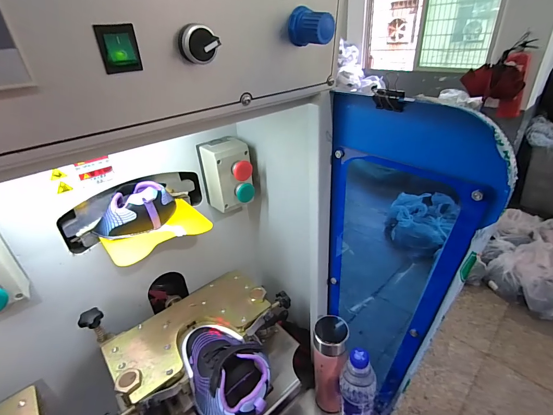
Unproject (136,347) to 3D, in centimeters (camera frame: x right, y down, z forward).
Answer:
(-24.1, 24.1, 52.9)

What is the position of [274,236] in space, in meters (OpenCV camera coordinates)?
(-0.004, 0.063, 0.659)

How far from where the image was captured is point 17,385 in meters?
0.520

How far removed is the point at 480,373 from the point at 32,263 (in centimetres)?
183.6

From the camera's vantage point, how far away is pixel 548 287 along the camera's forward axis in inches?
69.75

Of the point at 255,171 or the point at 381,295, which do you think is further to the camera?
the point at 381,295

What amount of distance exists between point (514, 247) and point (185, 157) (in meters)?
2.414

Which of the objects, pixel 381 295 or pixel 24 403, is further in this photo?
pixel 381 295

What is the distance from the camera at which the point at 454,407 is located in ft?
4.399

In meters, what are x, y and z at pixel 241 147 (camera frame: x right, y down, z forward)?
(-0.064, -0.108, 0.548)

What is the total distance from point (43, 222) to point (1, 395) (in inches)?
12.21

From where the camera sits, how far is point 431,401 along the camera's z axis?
4.509 feet

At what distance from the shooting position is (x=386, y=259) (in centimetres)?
214.9

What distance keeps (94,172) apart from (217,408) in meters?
0.392

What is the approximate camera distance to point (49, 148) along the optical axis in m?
0.231

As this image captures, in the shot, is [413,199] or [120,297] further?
[413,199]

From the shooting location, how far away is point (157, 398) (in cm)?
46.7

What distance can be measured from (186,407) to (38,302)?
295 millimetres

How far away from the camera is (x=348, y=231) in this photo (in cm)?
225.9

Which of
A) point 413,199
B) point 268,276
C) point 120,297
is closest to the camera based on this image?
point 120,297

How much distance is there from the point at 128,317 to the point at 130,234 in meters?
0.216

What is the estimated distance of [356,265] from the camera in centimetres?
207.2

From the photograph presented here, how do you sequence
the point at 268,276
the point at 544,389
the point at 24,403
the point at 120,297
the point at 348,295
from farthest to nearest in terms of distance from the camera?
the point at 348,295
the point at 544,389
the point at 268,276
the point at 120,297
the point at 24,403
